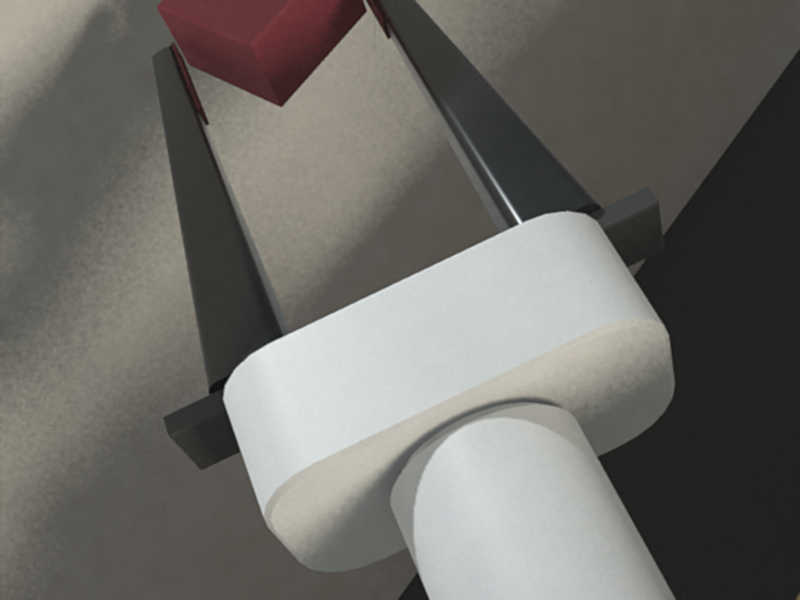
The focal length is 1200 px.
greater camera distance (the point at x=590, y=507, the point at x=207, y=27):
The point at x=207, y=27.
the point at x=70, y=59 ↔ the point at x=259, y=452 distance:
190 millimeters.
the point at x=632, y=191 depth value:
1217 millimeters.
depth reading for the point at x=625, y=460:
1357 millimeters.
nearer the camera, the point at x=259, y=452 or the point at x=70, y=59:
The point at x=259, y=452.
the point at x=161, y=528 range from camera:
637 millimeters.
